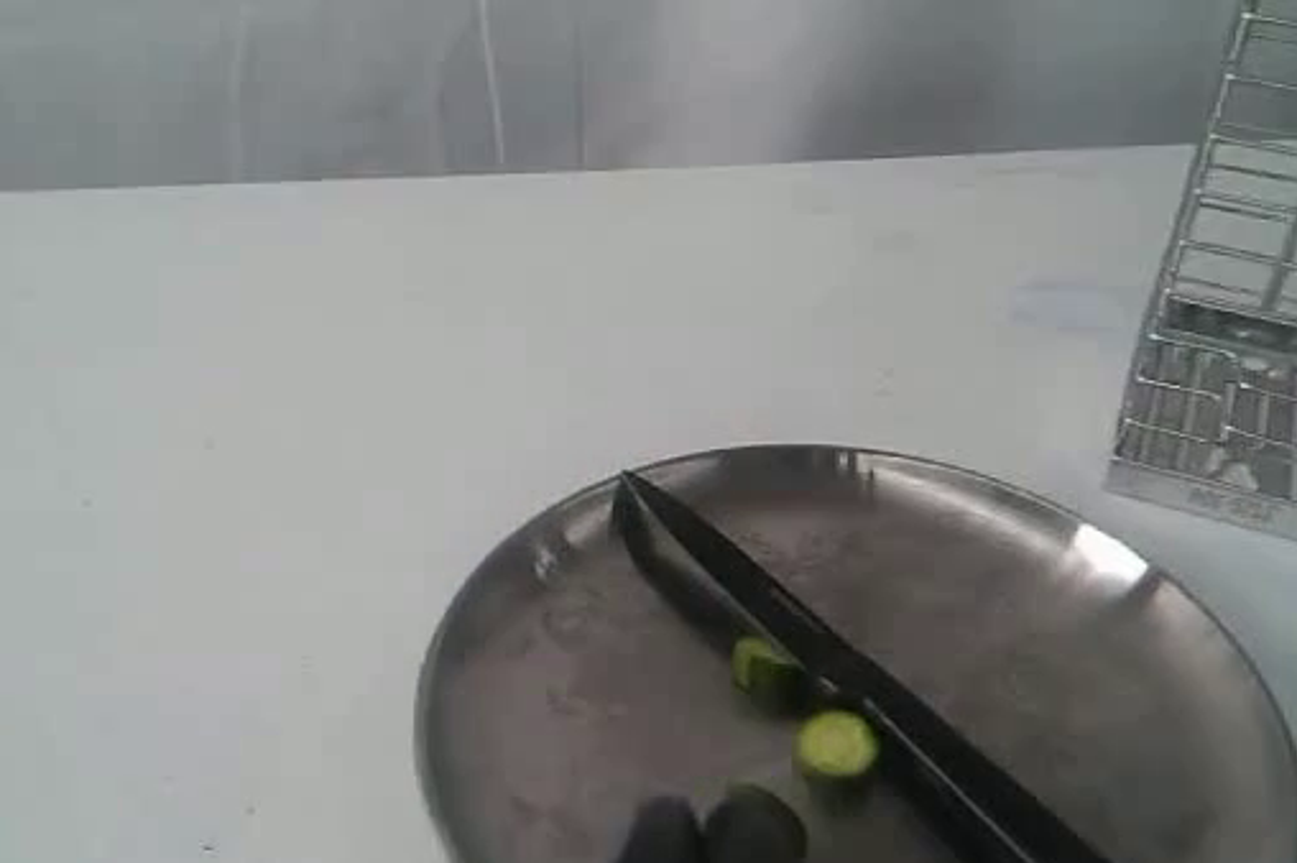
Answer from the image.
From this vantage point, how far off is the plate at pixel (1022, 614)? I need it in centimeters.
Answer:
The depth is 42.9 centimeters.
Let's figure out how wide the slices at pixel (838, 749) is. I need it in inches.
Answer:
1.0 inches wide.
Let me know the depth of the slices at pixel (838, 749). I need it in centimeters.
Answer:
Close to 36.7 centimeters.
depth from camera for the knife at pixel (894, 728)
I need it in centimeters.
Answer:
That's 36.8 centimeters.
